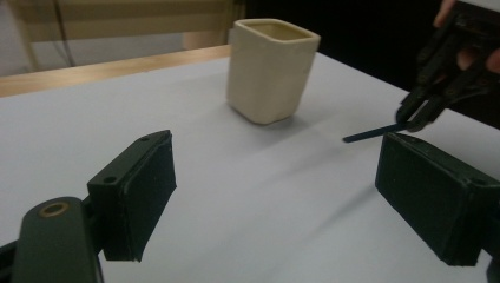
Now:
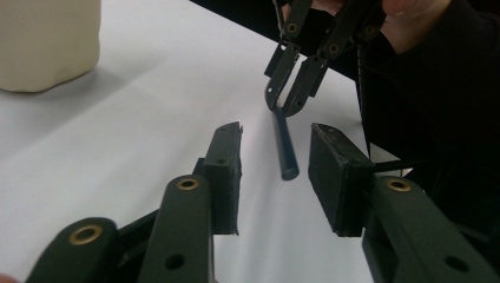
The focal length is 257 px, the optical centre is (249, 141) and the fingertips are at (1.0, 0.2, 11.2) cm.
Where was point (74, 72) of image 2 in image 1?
[284, 115]
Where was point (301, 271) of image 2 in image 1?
out of view
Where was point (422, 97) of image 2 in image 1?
out of view
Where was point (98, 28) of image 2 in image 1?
[302, 92]
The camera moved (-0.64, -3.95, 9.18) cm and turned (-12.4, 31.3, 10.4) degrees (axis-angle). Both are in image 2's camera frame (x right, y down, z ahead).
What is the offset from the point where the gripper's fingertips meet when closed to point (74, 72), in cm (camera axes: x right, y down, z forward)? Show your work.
In image 1: (284, 115)
Lens distortion: small
Without the rotation = (284, 115) rotated by (12.4, -31.3, -10.4) degrees = (123, 58)
Disparity in x = 123 - 74 = 49 px
Pixels from centre = 123 - 249 = -126 px
Depth = (focal length · move right - pixels from centre · move ahead) / disparity = (257 · (-0.64) - (-126) · 9.18) / 49 = (-164.48 - (-1156.68)) / 49 = 992.2 / 49 = 20.2 cm
Right of the camera ≈ -13.9 cm
Down from the camera ≈ -5.5 cm
From the fingertips = (right, down, depth) - fingertips = (-13.9, -5.5, 20.2) - (1.0, 0.2, 11.2) = (-14.9, -5.7, 9.0) cm
Between the fingers? no
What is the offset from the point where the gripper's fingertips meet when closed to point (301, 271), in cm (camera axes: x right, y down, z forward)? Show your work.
In image 1: out of view, so can't triangulate
Depth by eye ≈ 16.9 cm
Right of the camera = (x - centre x) · depth / focal length = (301 - 249) · 16.9 / 257 = 3.4 cm
Down from the camera = (y - centre y) · depth / focal length = (271 - 141) · 16.9 / 257 = 8.5 cm
From the fingertips = (right, down, depth) - fingertips = (3.4, 8.5, 16.9) - (1.0, 0.2, 11.2) = (2.4, 8.3, 5.7) cm
Between the fingers? no
